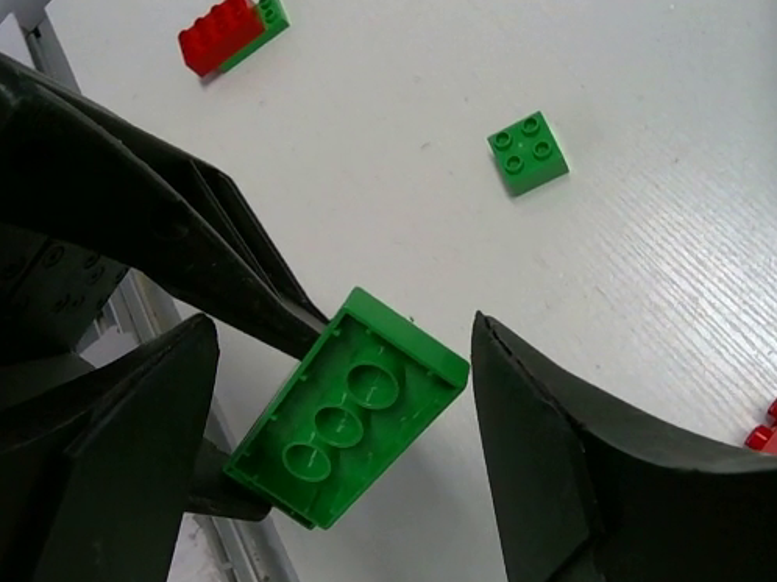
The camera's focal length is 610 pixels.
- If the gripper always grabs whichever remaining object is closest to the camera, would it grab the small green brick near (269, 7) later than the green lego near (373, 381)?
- yes
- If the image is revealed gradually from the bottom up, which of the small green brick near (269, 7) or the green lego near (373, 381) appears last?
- the small green brick
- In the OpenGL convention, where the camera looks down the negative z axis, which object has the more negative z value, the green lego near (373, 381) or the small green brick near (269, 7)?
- the small green brick
